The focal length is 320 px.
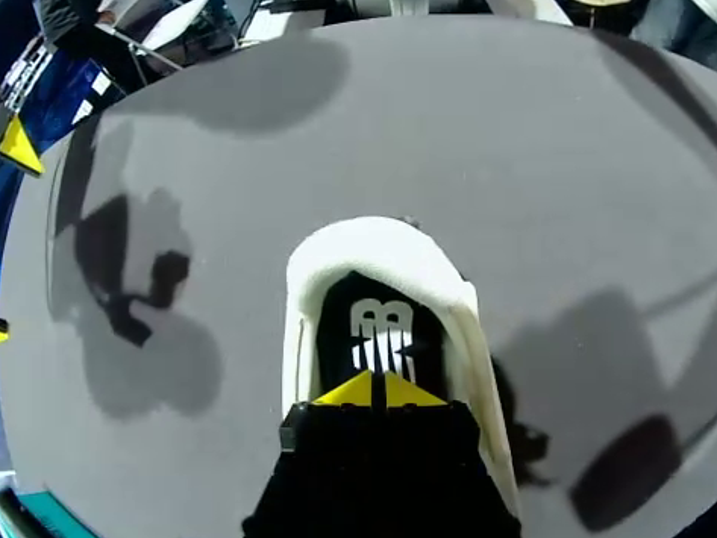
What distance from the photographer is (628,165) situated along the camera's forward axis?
0.18 meters

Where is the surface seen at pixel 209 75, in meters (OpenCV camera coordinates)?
(-0.175, -0.214, 0.287)

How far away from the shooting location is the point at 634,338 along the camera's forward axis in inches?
6.08

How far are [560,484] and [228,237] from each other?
29.3 cm

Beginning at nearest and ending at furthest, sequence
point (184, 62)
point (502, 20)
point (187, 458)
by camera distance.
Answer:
point (187, 458) → point (502, 20) → point (184, 62)

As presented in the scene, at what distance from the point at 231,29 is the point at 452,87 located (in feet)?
6.51

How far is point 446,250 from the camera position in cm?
19.5

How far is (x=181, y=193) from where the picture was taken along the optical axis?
24.9 centimetres

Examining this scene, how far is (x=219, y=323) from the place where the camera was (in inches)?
8.40

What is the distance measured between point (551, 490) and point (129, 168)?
18.68 inches

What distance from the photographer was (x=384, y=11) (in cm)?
48.6

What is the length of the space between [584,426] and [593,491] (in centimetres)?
5.7

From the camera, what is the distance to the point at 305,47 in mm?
267

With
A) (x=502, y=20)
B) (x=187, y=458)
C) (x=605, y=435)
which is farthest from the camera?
(x=502, y=20)

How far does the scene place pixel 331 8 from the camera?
0.59 meters

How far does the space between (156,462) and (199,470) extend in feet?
0.17

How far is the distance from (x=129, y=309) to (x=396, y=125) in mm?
276

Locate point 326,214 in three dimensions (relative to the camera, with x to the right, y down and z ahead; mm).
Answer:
(-22, -37, 215)

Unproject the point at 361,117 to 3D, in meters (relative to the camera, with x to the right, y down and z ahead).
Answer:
(0.000, -0.117, 0.230)

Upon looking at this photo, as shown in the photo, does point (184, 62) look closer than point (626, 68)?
No

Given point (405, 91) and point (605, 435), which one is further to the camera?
point (405, 91)

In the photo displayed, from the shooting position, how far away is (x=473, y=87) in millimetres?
219

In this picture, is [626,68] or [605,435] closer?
[605,435]
